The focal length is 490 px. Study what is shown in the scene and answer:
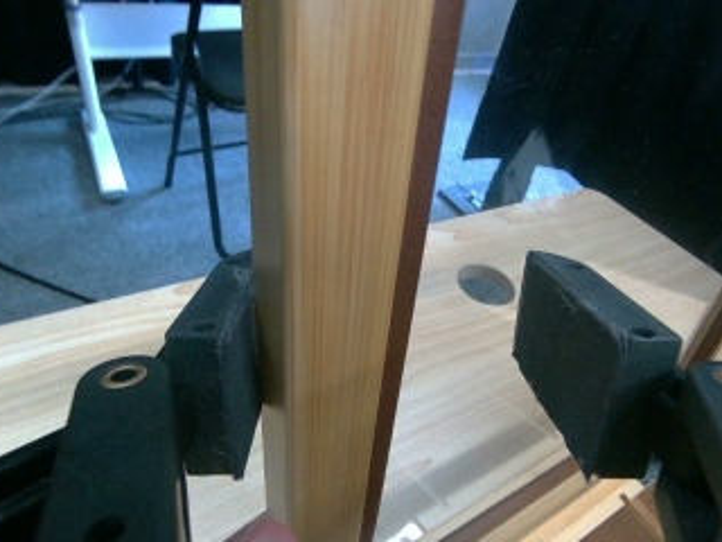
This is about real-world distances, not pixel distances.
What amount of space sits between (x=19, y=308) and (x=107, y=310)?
90.5 cm

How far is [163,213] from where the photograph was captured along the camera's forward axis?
132.9cm

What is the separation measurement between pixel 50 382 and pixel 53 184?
130.2 cm

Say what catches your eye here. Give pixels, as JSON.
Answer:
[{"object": "frame post", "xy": [339, 226]}]

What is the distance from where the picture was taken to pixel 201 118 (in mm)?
1033

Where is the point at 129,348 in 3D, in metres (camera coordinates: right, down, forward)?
(-0.147, 0.049, 0.306)

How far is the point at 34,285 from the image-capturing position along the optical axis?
3.536 feet

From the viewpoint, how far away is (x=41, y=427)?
260 mm

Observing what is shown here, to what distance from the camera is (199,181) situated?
1465 millimetres

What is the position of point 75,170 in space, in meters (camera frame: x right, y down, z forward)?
(-0.836, -0.294, 1.406)

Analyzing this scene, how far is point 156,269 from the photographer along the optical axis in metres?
1.179

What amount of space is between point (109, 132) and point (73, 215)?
0.451 metres

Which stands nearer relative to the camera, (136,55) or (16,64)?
(136,55)

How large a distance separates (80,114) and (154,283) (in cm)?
88.0

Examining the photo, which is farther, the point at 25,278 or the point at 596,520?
the point at 25,278

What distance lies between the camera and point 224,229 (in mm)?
1308

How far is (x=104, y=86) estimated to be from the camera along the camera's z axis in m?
1.727

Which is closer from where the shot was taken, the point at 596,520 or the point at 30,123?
the point at 596,520
